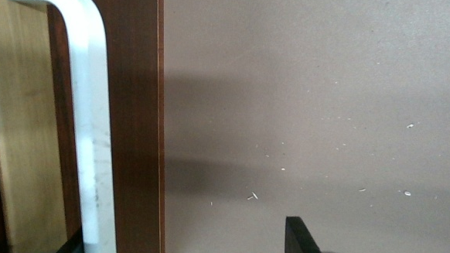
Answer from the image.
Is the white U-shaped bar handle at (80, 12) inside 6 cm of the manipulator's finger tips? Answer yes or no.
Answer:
No.
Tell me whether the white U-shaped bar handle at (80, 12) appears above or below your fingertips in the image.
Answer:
Above.
